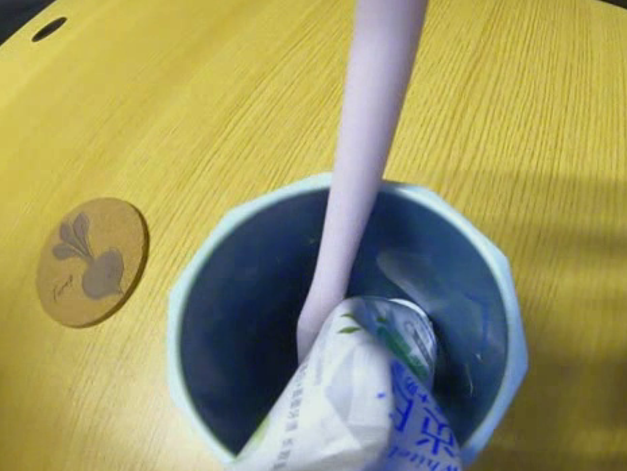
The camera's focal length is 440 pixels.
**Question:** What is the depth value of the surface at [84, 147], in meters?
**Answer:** 0.274 m

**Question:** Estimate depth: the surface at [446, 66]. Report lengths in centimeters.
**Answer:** 25.6 cm

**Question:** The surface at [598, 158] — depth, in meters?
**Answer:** 0.206 m

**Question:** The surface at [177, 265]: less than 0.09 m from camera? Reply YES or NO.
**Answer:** NO

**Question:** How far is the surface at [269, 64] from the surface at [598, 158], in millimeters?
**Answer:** 224 mm

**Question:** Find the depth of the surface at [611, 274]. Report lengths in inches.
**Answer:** 6.8 in

